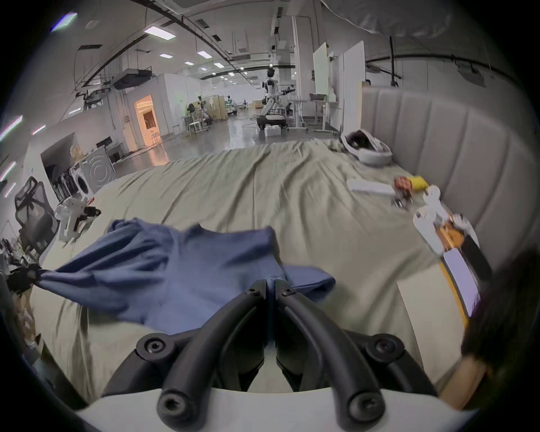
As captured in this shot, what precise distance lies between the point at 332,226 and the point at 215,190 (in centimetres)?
34.5

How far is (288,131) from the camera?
10.893ft

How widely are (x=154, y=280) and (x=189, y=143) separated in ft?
15.069

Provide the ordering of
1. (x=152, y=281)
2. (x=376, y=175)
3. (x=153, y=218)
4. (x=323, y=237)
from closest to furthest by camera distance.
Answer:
(x=152, y=281), (x=323, y=237), (x=153, y=218), (x=376, y=175)

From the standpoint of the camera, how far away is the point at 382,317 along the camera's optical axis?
162 millimetres

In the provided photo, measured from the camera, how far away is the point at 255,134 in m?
3.444

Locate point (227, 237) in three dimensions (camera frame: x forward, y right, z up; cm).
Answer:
(28.6, -7.8, -3.9)

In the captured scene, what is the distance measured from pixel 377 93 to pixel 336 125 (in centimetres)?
312.6

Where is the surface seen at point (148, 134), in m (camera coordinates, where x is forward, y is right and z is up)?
(5.055, -5.290, 3.597)

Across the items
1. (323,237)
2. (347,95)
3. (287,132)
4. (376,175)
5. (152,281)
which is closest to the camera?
(152,281)

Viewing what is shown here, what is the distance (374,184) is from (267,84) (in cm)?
380.6

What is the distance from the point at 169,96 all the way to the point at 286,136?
5698 mm

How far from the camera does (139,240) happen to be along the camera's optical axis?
0.928 feet

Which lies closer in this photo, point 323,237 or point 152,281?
point 152,281

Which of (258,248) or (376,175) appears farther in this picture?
(376,175)

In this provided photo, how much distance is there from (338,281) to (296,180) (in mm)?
319

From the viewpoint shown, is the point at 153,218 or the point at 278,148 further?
the point at 278,148

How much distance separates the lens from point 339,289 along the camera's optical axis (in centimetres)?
21.1

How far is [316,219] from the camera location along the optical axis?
331mm

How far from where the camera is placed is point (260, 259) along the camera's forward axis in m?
0.240

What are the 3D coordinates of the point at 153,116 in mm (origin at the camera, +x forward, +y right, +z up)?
(4805, -5011, 4309)

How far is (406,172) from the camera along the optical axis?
0.465 meters

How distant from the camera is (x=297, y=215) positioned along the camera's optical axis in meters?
0.344
